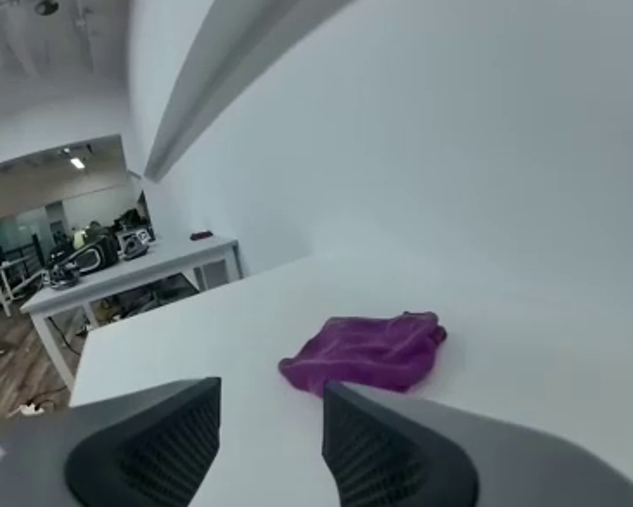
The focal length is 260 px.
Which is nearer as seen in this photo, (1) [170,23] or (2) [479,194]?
(2) [479,194]

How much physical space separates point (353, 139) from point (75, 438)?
556 millimetres

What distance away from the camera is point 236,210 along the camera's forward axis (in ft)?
3.489

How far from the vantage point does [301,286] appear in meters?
0.533

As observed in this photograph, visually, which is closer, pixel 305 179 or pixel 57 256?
pixel 305 179

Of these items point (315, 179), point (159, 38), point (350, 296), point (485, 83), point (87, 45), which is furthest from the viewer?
point (87, 45)

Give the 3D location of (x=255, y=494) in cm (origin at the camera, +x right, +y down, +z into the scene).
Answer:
(-4.0, 18.6, 15.4)

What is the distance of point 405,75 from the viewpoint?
1.230ft

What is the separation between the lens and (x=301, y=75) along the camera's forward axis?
55.1 centimetres

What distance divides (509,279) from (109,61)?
4.093 metres

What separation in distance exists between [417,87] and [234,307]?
49.9 cm

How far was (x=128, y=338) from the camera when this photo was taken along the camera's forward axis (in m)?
0.387

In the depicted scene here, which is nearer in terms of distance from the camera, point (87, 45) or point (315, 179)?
point (315, 179)

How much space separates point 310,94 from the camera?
552mm

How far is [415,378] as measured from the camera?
23.1cm

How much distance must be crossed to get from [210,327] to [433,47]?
571 millimetres

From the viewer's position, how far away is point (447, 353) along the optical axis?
0.286 meters

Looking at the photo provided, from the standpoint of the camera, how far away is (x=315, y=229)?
2.225 feet

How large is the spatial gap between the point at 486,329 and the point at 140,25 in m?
2.292

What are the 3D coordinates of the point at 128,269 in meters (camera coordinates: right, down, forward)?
(-0.820, 0.070, 0.962)

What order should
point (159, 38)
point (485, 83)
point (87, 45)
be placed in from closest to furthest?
point (485, 83) < point (159, 38) < point (87, 45)

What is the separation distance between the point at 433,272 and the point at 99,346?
2.016ft

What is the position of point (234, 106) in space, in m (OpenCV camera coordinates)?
(-0.284, -0.538, 0.837)
